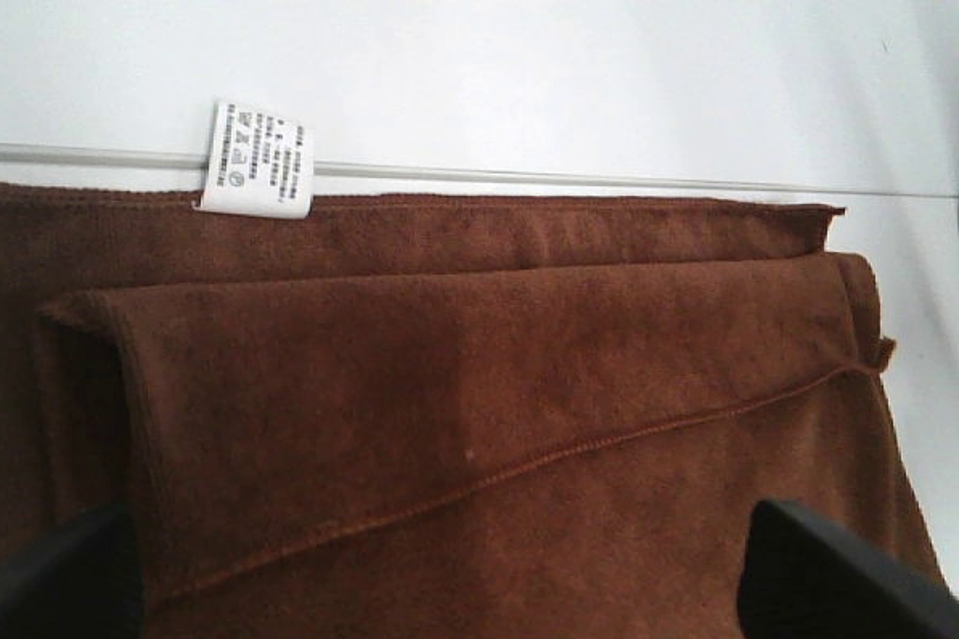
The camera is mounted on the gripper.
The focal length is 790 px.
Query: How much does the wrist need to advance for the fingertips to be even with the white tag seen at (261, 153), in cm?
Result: 11.3 cm
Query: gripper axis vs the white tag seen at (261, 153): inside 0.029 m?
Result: nope
